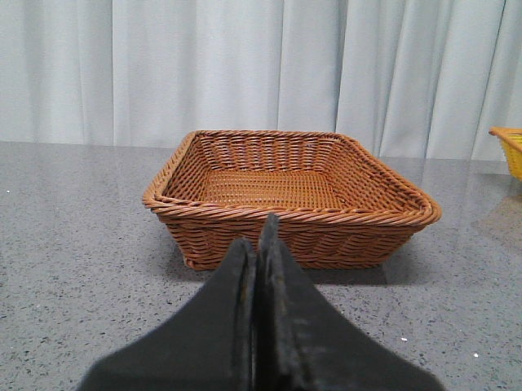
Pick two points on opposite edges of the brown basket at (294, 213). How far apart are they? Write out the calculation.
Real size ~ 24.2 cm
Opposite edges: (143, 200), (434, 200)
Apparent size = 434 - 143 = 291 px
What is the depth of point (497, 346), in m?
0.266
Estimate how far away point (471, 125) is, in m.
0.799
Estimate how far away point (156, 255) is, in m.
0.367
